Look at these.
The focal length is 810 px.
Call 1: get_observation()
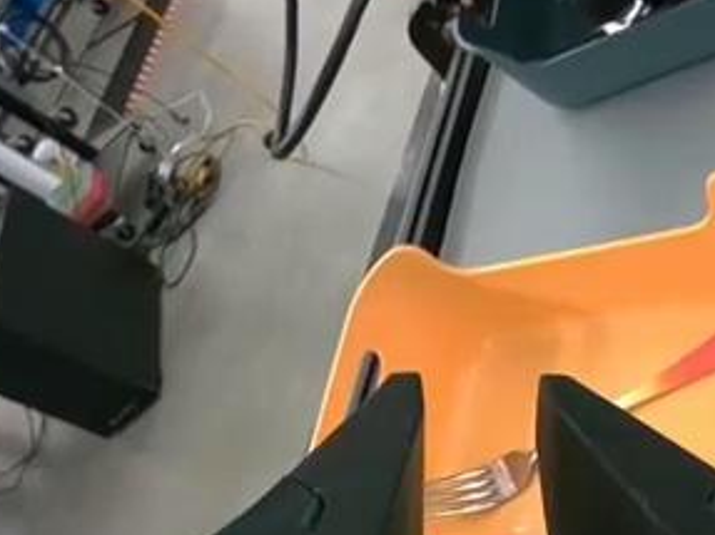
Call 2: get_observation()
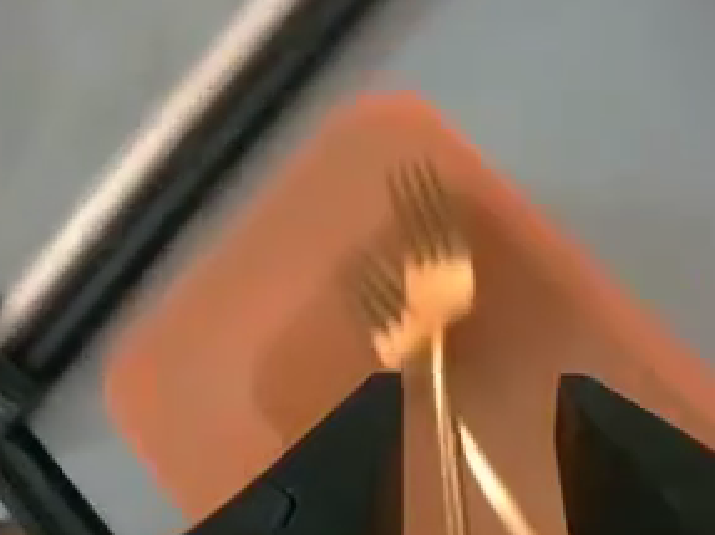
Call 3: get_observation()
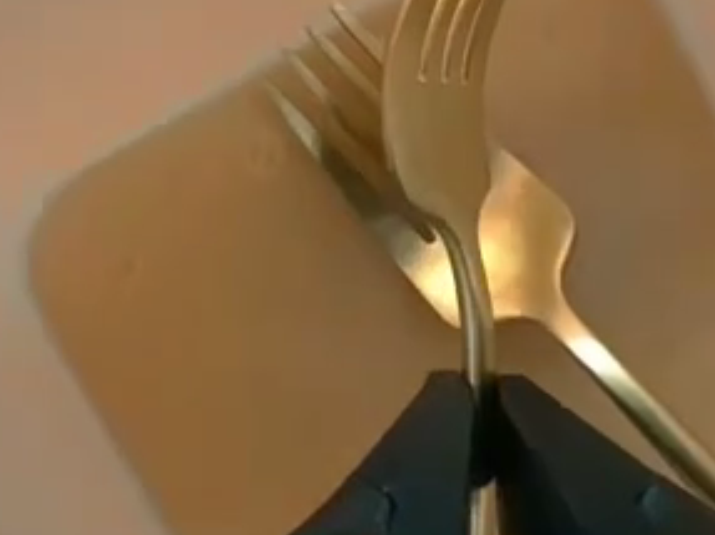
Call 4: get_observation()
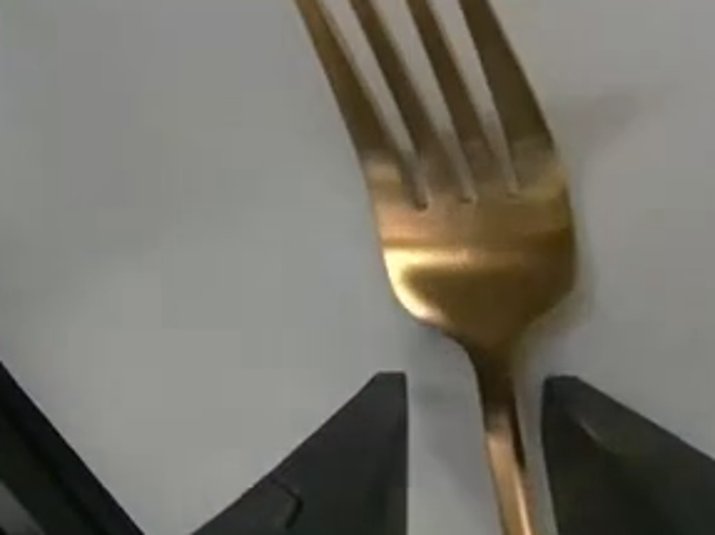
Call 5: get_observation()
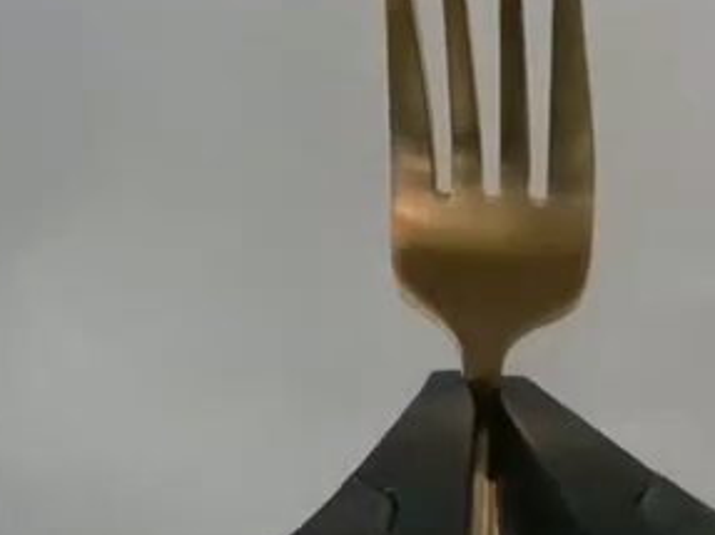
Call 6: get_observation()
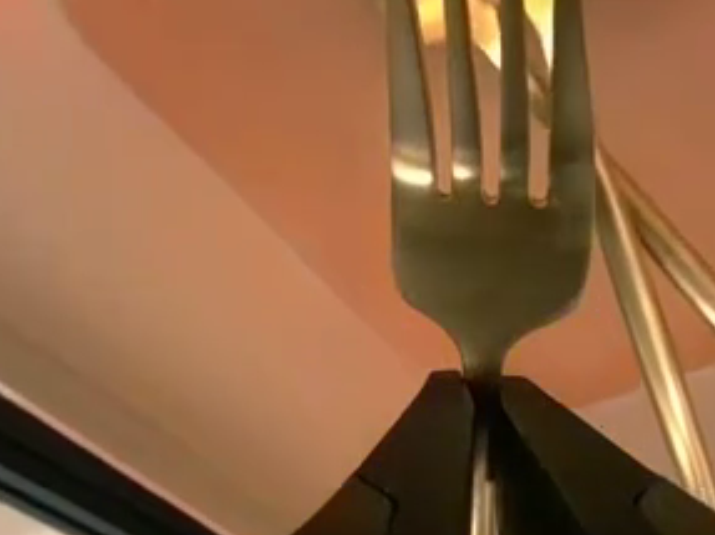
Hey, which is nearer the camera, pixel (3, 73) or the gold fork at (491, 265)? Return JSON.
{"answer": "gold fork at (491, 265)"}
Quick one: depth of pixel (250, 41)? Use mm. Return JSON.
{"answer_mm": 153}
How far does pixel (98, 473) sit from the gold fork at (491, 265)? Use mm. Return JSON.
{"answer_mm": 202}
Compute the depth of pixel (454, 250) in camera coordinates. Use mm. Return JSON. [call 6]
{"answer_mm": 102}
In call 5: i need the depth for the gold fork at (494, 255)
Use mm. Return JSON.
{"answer_mm": 100}
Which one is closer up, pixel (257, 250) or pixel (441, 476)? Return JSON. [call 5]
{"answer": "pixel (441, 476)"}
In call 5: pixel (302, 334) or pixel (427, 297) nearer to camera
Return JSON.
{"answer": "pixel (427, 297)"}
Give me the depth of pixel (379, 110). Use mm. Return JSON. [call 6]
{"answer_mm": 160}
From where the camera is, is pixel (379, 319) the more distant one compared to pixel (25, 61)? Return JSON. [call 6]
{"answer": true}
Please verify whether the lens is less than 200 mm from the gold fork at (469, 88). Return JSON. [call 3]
{"answer": true}
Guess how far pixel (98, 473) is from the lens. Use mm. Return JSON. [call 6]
{"answer_mm": 264}
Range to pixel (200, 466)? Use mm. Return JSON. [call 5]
{"answer_mm": 162}
